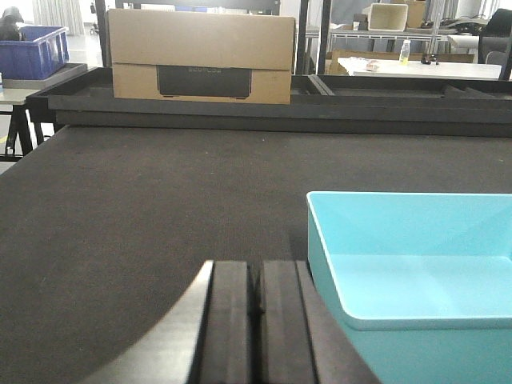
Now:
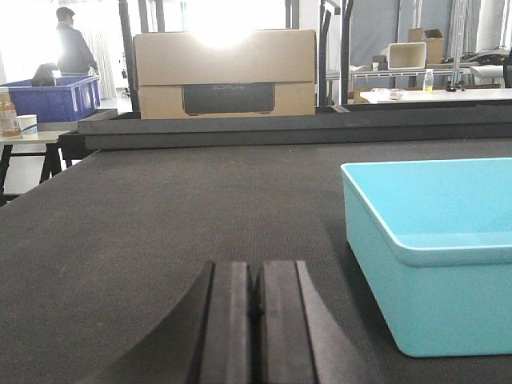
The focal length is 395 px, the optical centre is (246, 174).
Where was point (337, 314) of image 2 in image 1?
hidden
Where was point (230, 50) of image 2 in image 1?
[209, 32]
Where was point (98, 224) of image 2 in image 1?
[73, 227]
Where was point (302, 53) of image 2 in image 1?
[281, 40]
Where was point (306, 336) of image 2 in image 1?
on the gripper
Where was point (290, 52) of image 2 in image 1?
[269, 39]
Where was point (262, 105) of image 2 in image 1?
[237, 90]
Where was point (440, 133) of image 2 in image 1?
[406, 128]
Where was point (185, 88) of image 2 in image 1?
[160, 68]
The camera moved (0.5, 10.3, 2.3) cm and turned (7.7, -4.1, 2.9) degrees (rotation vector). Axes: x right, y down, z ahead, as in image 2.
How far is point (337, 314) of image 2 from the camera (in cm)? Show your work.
Match in image 1: hidden, so can't triangulate
Depth ≈ 36.7 cm
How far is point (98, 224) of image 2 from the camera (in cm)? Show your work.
Match in image 1: (73, 227)
Lens distortion: small
Without the rotation = (73, 227) rotated by (-7.7, 4.1, -2.9) degrees = (106, 288)
Disparity in y = 288 - 224 = 64 px
Pixels from centre = 288 - 174 = 114 px
Depth = (focal length * move down - pixels from centre * move ahead) / disparity = (395 * 10.3 - 114 * 2.3) / 64 = (4068.5 - 262.2) / 64 = 3806.3 / 64 = 59.5 cm
